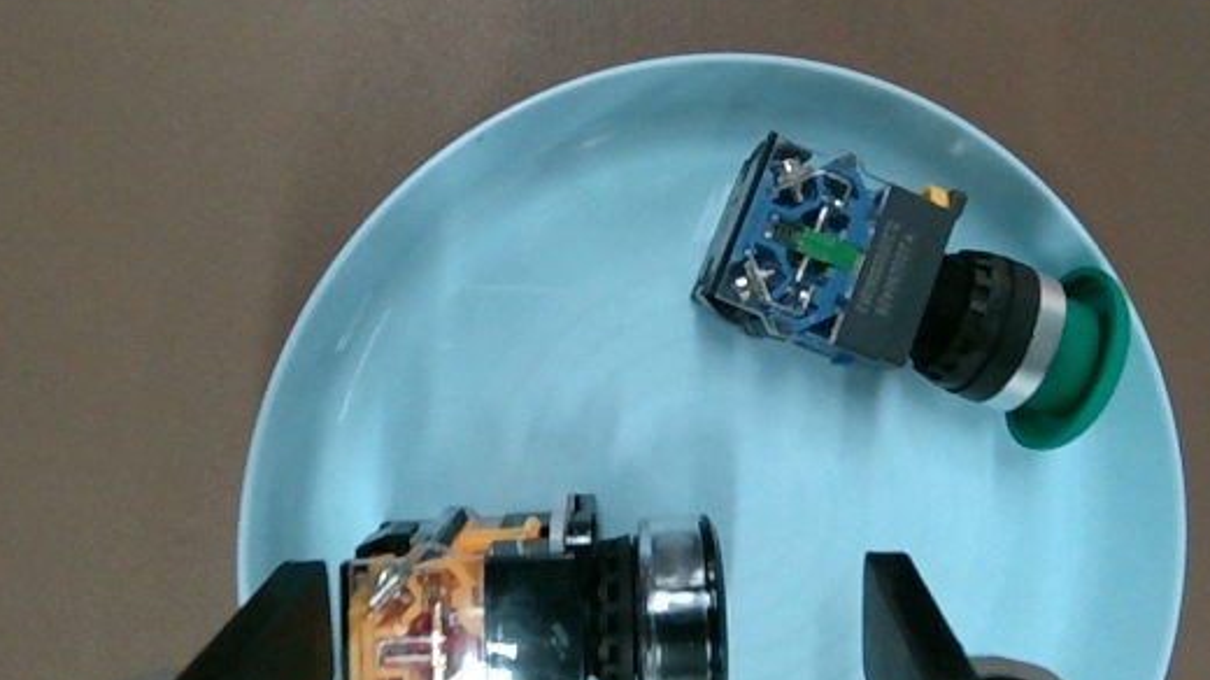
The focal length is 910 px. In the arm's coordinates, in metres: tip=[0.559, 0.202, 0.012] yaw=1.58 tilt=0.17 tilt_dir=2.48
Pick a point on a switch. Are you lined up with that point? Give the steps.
Switch: at (520, 622)
Going straight down, the gripper lands at: (602, 575)
Gap right in the picture ~ -0.015 m
Gap up in the picture ~ -0.003 m
Picture right, in the arm's axes = (cos(yaw), sin(yaw)) = (cos(1.58), sin(1.58)) = (-0.009, 1.000)
Picture up, in the arm's axes = (-sin(yaw), cos(yaw)) = (-1.000, -0.009)
Move = gap right * picture right + gap up * picture up = -0.015 * (-0.009, 1.000) + (-0.003) * (-1.000, -0.009) = (0.003, -0.015) m
New position = tip + move = (0.559, 0.202) + (0.003, -0.015) = (0.562, 0.187) m
Distance to move = sqrt(0.003**2 + (-0.015)**2) = 0.015 m
Lined up (within 0.02 m)? 0.015 < 0.02, so yes
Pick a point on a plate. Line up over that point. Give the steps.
Plate: at (561, 292)
Going straight down, the gripper lands at: (602, 575)
Gap right in the picture ~ -0.007 m
Gap up in the picture ~ 0.051 m
Picture right, in the arm's axes = (cos(yaw), sin(yaw)) = (cos(1.58), sin(1.58)) = (-0.009, 1.000)
Picture up, in the arm's axes = (-sin(yaw), cos(yaw)) = (-1.000, -0.009)
Move = gap right * picture right + gap up * picture up = -0.007 * (-0.009, 1.000) + 0.051 * (-1.000, -0.009) = (-0.051, -0.007) m
New position = tip + move = (0.559, 0.202) + (-0.051, -0.007) = (0.508, 0.195) m
Distance to move = sqrt((-0.051)**2 + (-0.007)**2) = 0.051 m
Lined up before the move (within 0.02 m)? 0.051 >= 0.02, so no
